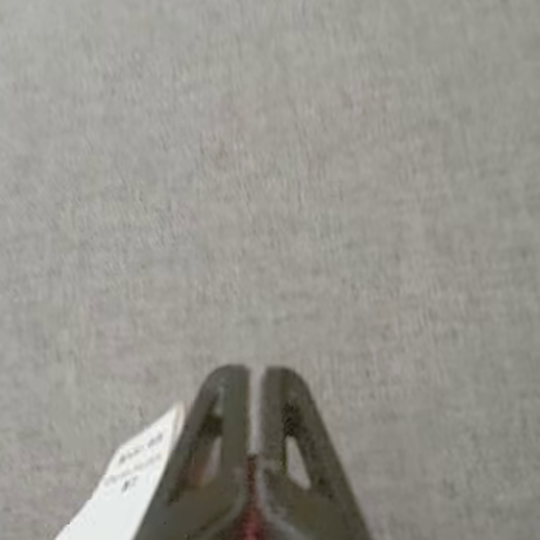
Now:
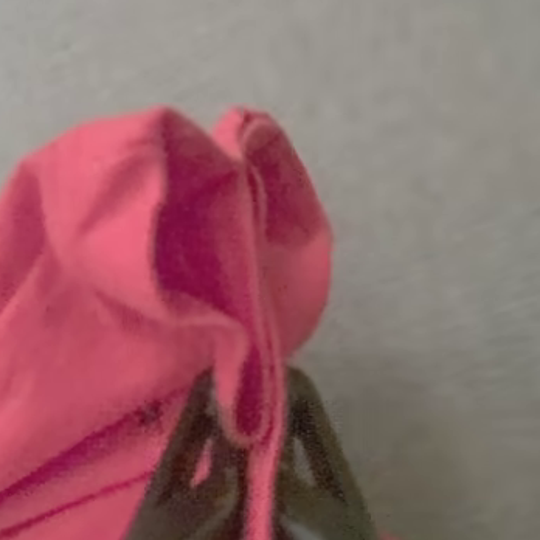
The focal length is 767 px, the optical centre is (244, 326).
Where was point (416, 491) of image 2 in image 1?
out of view
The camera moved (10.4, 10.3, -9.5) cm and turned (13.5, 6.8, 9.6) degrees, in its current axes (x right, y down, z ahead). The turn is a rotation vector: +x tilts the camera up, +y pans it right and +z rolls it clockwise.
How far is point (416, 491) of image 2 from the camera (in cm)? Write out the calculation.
Same point in image 1: out of view, so can't triangulate
Estimated depth ≈ 17.1 cm
